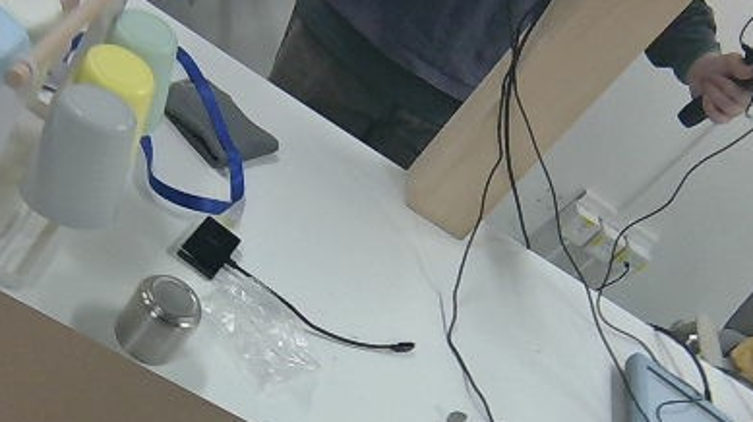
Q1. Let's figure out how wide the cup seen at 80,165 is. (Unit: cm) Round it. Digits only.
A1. 7

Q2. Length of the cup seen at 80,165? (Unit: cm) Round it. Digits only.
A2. 10

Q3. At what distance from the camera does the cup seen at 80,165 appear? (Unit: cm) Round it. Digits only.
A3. 64

